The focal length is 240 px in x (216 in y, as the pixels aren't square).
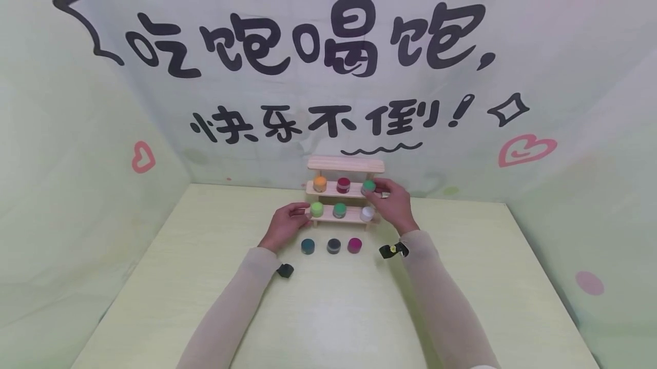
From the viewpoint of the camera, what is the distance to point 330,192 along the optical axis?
61.1cm

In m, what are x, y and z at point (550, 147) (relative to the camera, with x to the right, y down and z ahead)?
(0.502, -0.090, 0.541)

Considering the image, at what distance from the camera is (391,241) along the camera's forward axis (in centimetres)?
63.0

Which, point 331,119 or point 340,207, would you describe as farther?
point 340,207

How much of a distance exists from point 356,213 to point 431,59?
405mm

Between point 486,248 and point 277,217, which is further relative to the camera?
point 486,248

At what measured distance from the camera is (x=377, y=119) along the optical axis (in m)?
0.523

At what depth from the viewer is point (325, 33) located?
391 millimetres

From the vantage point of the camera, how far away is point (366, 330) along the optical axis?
0.475m

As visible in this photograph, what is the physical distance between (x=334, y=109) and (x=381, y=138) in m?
0.140

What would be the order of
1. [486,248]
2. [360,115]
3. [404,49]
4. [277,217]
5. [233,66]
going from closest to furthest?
[404,49], [233,66], [360,115], [277,217], [486,248]

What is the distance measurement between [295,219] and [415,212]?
1.245 feet

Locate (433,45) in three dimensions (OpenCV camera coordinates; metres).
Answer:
(0.171, -0.252, 0.392)

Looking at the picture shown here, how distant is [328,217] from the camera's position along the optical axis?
0.623 metres

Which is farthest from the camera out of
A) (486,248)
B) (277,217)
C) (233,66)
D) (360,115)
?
(486,248)

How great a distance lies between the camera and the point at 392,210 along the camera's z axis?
52.4 cm

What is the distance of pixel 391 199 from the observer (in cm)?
52.8

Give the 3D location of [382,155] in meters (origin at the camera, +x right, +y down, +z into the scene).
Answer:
(0.137, -0.079, 0.621)

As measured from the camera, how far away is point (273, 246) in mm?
525

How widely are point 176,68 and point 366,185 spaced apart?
47.2 cm

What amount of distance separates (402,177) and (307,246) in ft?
1.094

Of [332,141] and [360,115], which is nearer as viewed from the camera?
[360,115]

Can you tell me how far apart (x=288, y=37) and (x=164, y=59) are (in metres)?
0.236
